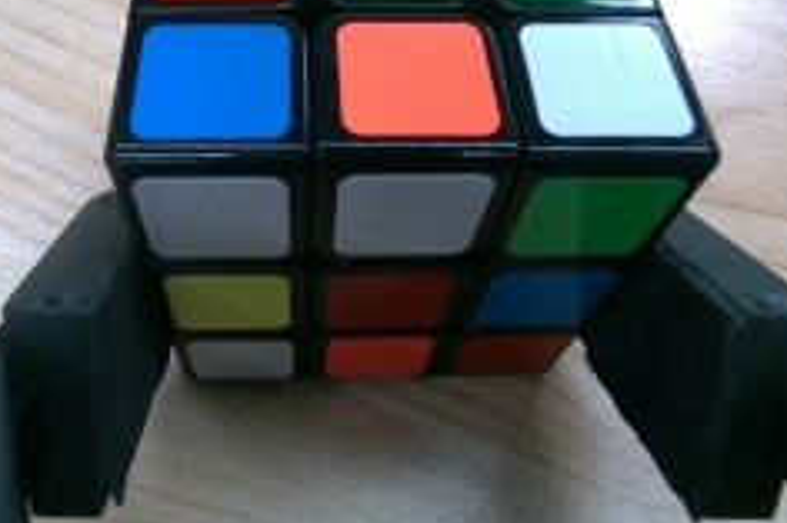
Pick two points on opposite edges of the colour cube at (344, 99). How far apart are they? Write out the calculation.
Physical size ≈ 4.9 cm
Endpoints: (118, 99), (695, 99)
Size in pixels = 695 - 118 = 577 px
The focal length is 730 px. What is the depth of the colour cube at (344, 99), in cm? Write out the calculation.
Distance = focal length × physical size / size in pixels = 730 × 4.9 / 577 = 6.2 cm
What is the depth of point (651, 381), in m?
0.077
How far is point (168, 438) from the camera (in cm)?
10.5
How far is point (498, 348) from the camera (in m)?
0.089
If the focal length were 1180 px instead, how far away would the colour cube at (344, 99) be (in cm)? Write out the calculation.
Distance = focal length × physical size / size in pixels = 1180 × 4.9 / 577 = 10.0 cm
